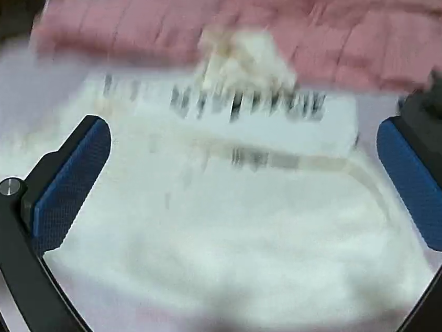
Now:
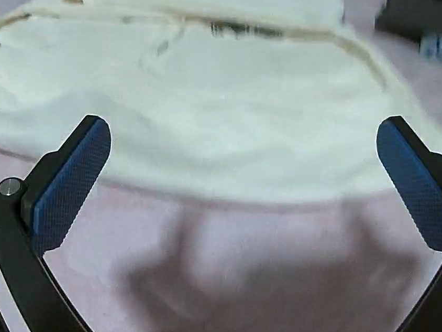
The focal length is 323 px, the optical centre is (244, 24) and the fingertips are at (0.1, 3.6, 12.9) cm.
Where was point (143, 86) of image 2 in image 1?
[169, 221]
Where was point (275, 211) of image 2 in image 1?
out of view
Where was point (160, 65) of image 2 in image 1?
[184, 199]
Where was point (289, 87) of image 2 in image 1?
[300, 224]
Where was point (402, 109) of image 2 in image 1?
[402, 250]
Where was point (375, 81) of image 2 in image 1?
[381, 213]
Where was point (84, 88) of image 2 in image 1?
[117, 220]
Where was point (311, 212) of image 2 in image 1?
out of view
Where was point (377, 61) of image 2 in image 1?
[383, 194]
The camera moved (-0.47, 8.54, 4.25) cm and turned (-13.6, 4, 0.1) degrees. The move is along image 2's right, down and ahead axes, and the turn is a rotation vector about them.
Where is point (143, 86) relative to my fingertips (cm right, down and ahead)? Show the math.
Same point in image 1: (169, 221)
Lens distortion: too large to triangulate
Depth ≈ 30.9 cm
Right of the camera ≈ -10.1 cm
Down from the camera ≈ 6.2 cm
Offset = (right, down, depth) - fingertips = (-10.1, 6.2, 30.9) - (0.1, 3.6, 12.9) = (-10.2, 2.6, 18.0) cm
Would the fingertips close on that exact spot? no
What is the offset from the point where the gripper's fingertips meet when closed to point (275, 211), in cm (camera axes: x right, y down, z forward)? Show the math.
Same point in image 1: out of view, so can't triangulate
Depth ≈ 18.1 cm
Right of the camera ≈ 2.0 cm
Down from the camera ≈ 11.9 cm
Offset = (right, down, depth) - fingertips = (2.0, 11.9, 18.1) - (0.1, 3.6, 12.9) = (1.9, 8.3, 5.2) cm
Would the fingertips close on that exact spot? no
